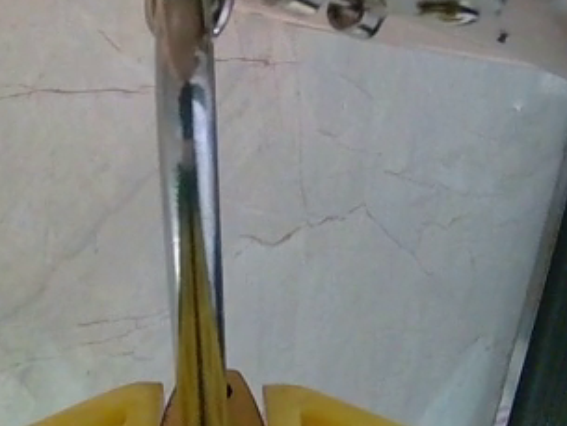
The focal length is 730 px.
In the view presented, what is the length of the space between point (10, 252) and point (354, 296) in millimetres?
152

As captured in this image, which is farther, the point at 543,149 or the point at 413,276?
the point at 543,149

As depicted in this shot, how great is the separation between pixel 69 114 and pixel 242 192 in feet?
0.205

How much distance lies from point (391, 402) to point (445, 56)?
0.486 ft

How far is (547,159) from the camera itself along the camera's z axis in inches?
17.49

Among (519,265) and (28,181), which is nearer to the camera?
(28,181)

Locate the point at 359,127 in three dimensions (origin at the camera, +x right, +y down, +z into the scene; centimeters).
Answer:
(2.3, -2.7, 22.7)

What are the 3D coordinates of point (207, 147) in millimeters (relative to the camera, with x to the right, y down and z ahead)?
(-8, -7, 74)

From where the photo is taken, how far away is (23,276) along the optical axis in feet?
0.426

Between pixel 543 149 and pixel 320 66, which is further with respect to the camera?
pixel 543 149

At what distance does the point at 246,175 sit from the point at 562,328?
35.3 centimetres

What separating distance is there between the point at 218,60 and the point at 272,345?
9.3cm

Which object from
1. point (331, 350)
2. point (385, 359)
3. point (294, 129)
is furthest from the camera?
point (385, 359)

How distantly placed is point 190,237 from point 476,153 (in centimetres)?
27.2

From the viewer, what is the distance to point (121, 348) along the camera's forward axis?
0.160 meters

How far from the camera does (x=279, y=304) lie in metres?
0.214

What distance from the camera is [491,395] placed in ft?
1.587

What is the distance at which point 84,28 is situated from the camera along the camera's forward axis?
0.125 meters

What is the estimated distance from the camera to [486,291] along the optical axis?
0.404 m

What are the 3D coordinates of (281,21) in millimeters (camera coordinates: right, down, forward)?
(0, -47, 176)

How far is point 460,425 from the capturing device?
0.437m

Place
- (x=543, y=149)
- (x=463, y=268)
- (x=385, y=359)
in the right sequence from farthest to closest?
1. (x=543, y=149)
2. (x=463, y=268)
3. (x=385, y=359)

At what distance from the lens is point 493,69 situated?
320 millimetres
